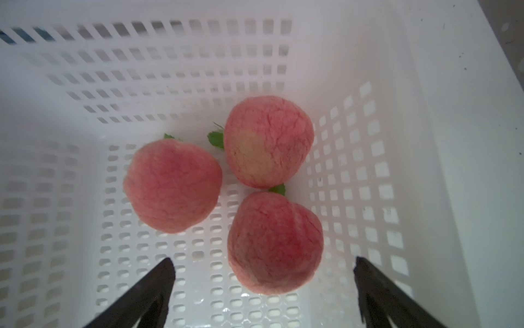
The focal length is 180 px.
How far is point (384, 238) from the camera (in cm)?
10.4
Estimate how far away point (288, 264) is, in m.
0.10
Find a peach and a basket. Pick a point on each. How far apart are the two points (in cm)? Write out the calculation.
Peach: at (275, 238), depth ≈ 10.4 cm
Basket: at (115, 72), depth ≈ 12.7 cm
Gap across the image ≈ 14.7 cm
Depth gap = 12.7 − 10.4 = 2.3 cm
Straight-line distance = √(gap across the image² + depth gap²) = √(14.7² + 2.3²) = 14.9 cm
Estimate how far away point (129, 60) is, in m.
0.12
